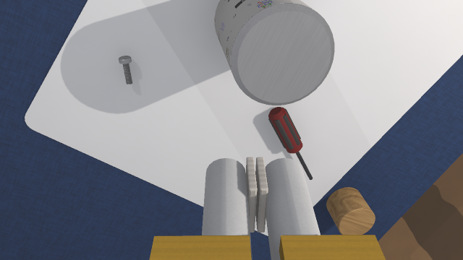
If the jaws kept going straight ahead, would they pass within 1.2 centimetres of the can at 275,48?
No.

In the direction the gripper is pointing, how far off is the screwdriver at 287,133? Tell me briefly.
I'd say 23.4 centimetres.

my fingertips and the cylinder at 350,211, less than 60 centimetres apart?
Yes.

